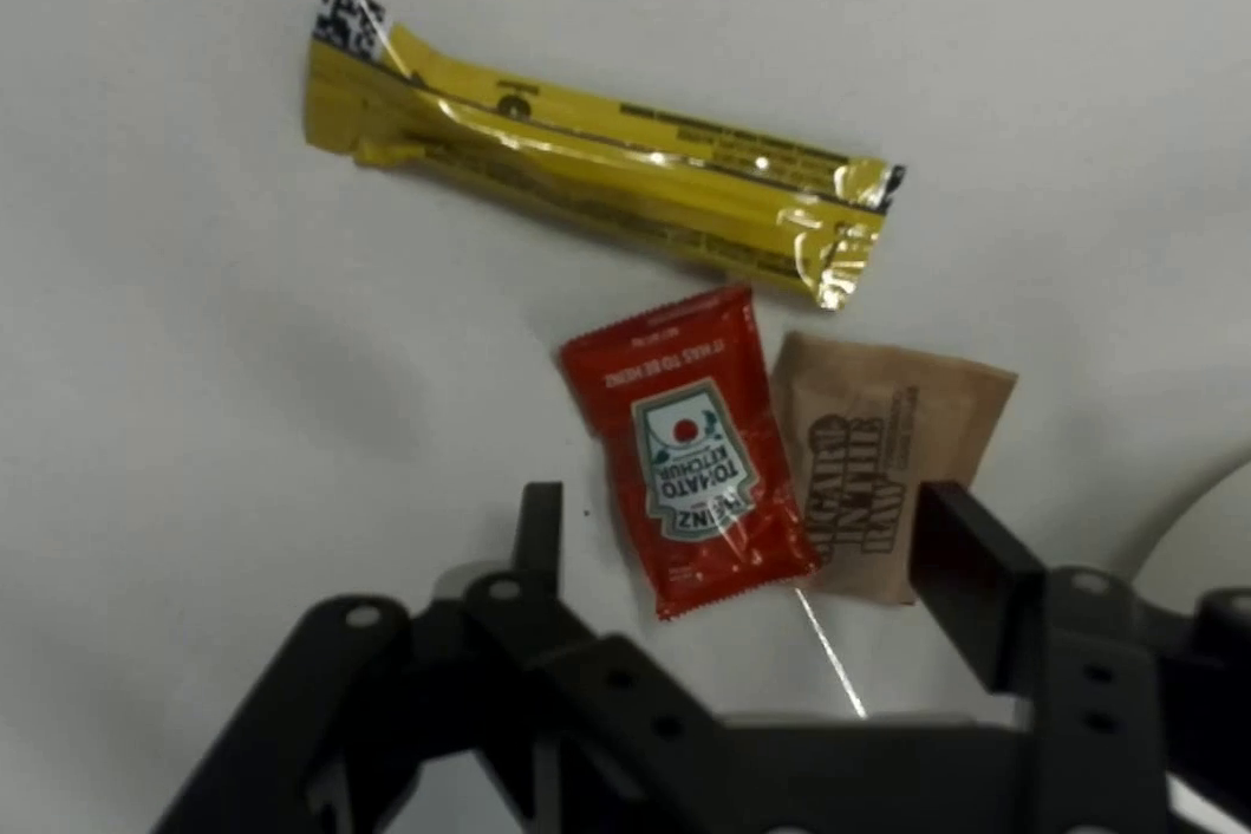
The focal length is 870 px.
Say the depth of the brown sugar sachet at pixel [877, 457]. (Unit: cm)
18.8 centimetres
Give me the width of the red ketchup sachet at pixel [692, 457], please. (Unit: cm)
3.6 centimetres
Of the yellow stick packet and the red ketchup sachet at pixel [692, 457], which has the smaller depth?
the yellow stick packet
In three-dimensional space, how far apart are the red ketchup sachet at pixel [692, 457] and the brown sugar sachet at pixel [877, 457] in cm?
4.4 centimetres
